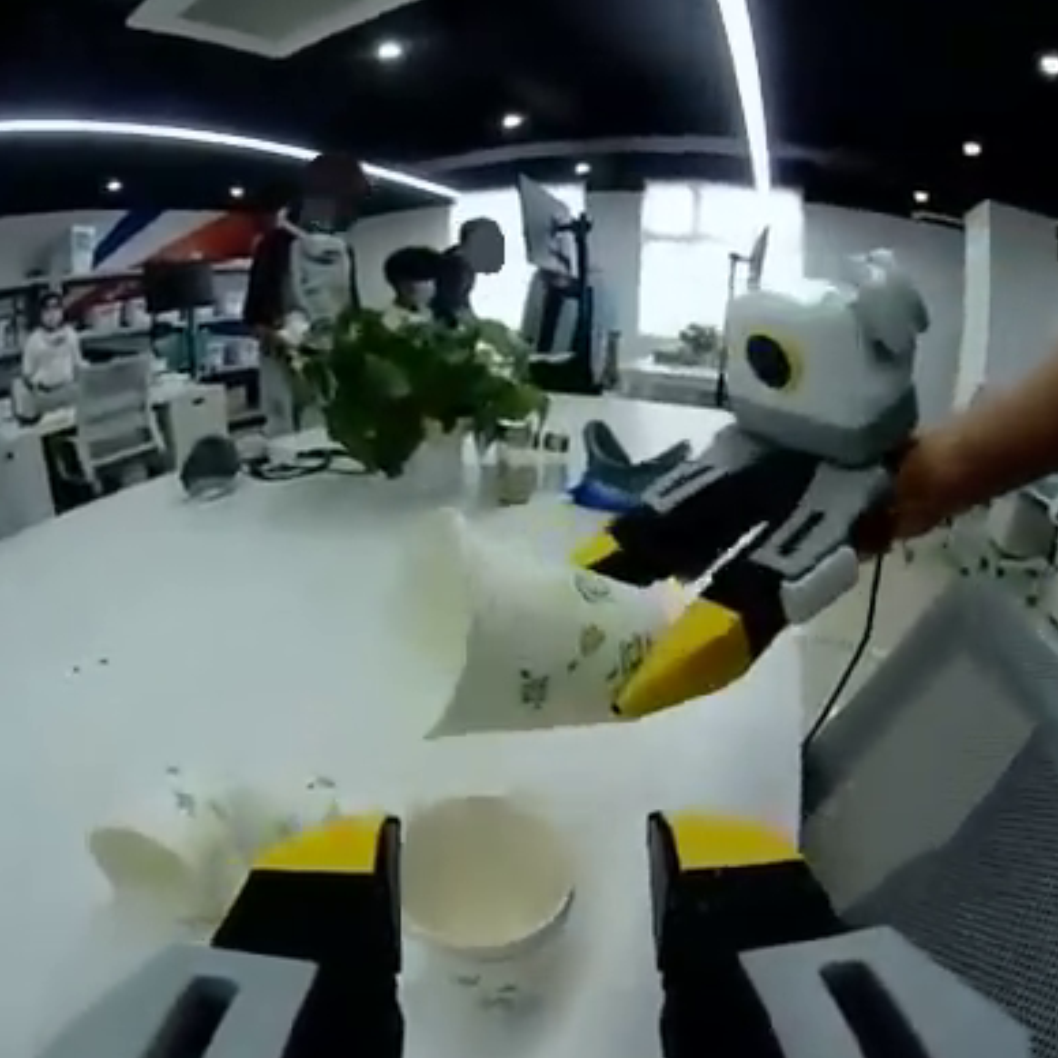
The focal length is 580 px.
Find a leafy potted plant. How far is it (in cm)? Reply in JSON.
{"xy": [396, 385], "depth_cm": 74.8}
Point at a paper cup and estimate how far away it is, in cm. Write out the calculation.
Pixel: (543, 636)
Edges: (495, 730), (552, 559)
Size in the image = √((552 - 495)² + (730 - 559)²) = 180 px
Physical size ≈ 5.4 cm
Depth = focal length × physical size / size in the image = 580 × 5.4 / 180 = 17.4 cm
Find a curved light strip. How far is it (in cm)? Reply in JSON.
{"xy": [132, 132], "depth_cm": 249.0}
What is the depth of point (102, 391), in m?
2.29
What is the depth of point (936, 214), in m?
3.76
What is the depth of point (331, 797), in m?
0.26
